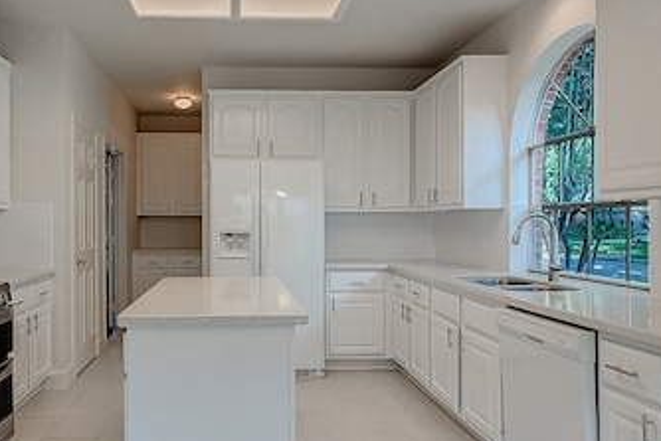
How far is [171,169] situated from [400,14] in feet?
13.0

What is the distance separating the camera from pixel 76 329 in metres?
4.13

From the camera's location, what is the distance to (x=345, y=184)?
16.0ft

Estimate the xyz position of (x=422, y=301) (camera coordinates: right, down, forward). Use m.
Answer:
(0.60, 0.56, 4.00)

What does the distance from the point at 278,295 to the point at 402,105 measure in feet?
9.71

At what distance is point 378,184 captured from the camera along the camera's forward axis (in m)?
4.95

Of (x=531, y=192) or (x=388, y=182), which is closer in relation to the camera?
(x=531, y=192)

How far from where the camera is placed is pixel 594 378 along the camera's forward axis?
2.21 m

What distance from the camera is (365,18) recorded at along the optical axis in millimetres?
4005

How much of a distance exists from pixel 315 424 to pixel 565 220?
200 cm

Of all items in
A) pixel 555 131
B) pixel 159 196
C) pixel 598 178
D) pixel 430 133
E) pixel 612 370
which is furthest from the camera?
pixel 159 196

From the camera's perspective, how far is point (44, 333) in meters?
3.66

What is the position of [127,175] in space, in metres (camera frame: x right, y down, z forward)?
(-2.43, -0.54, 6.37)

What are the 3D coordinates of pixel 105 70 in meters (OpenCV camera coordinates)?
(-2.14, -1.43, 5.07)

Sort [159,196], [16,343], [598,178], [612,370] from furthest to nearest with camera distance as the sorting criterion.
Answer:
[159,196] > [16,343] > [598,178] > [612,370]

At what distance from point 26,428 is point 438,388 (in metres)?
2.55

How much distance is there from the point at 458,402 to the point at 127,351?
2156mm

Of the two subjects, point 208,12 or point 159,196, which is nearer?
point 208,12

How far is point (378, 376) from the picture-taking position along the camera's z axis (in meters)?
4.56

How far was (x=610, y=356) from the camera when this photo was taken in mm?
2118

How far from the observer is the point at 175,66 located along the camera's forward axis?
503 centimetres

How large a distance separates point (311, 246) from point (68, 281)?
1901 millimetres

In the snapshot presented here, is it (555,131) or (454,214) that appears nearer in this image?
(555,131)
